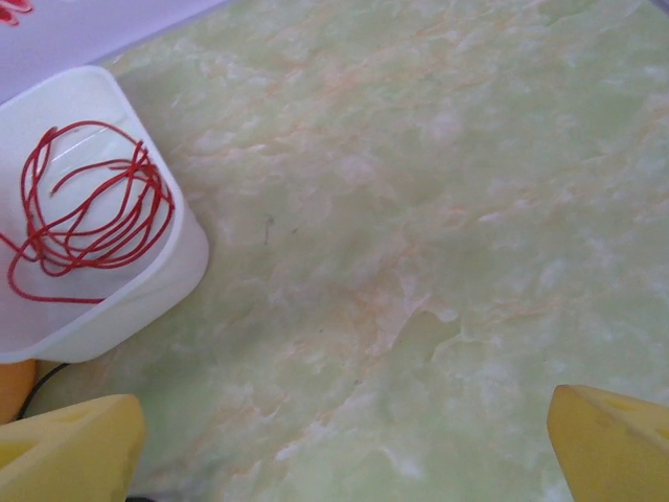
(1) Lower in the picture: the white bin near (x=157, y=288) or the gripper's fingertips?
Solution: The gripper's fingertips are lower in the picture.
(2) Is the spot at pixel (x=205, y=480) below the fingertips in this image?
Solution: Yes.
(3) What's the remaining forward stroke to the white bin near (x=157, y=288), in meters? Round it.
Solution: 0.16 m along the approach axis.
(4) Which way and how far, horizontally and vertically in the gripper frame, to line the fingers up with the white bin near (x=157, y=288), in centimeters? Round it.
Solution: Go 12 cm left and 6 cm down.
